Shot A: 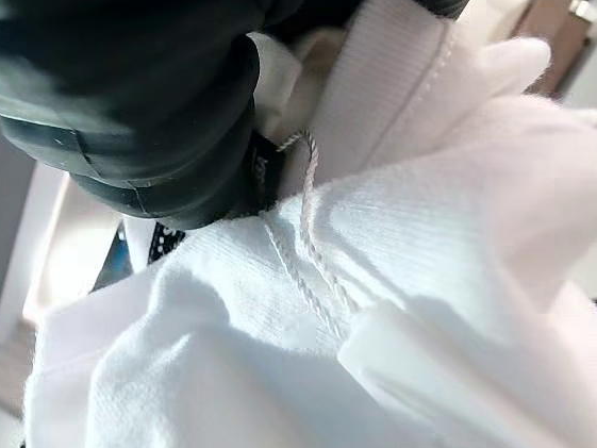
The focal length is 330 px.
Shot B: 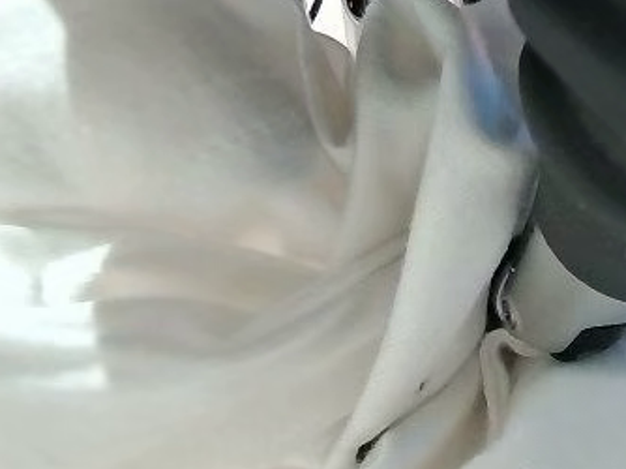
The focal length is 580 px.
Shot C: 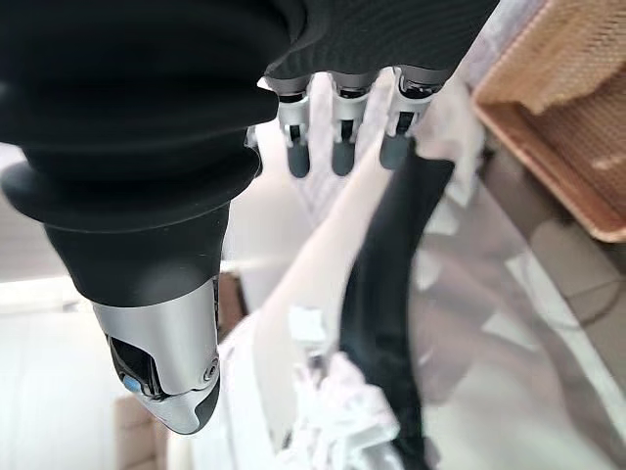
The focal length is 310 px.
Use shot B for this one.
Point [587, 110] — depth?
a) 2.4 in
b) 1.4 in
a
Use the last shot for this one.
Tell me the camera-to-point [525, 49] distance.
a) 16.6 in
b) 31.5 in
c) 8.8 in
a
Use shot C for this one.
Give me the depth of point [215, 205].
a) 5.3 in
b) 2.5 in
b
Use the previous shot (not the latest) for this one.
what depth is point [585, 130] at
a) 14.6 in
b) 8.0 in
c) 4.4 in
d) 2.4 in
d
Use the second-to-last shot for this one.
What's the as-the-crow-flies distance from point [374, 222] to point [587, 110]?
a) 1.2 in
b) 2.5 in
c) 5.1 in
a
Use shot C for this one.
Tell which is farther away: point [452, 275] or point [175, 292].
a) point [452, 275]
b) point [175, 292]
a
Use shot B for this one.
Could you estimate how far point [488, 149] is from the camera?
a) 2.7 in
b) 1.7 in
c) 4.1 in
a
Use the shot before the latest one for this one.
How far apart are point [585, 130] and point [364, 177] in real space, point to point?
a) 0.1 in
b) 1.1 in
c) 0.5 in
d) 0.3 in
b
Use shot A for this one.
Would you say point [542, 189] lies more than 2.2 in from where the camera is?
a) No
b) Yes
b
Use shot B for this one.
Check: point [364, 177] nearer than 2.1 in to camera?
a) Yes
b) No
b
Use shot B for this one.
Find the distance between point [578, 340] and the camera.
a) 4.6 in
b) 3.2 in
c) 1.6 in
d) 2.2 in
b
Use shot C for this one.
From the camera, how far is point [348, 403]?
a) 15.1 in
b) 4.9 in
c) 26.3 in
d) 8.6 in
a
